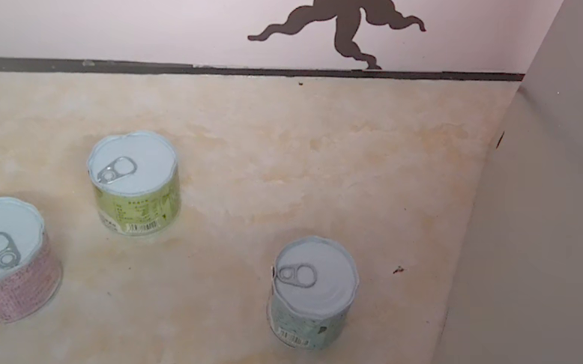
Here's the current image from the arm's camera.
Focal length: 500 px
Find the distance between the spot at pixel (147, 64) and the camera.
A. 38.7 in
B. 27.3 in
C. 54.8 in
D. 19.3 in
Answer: B
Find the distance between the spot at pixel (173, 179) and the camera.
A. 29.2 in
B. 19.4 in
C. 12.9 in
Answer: B
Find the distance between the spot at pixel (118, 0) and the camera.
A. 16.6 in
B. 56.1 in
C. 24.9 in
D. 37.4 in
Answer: C
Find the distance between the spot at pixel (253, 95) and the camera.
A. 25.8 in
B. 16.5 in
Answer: A
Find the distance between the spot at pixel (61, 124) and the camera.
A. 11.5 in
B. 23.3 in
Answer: B
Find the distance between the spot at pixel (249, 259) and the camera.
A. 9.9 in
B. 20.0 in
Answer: B
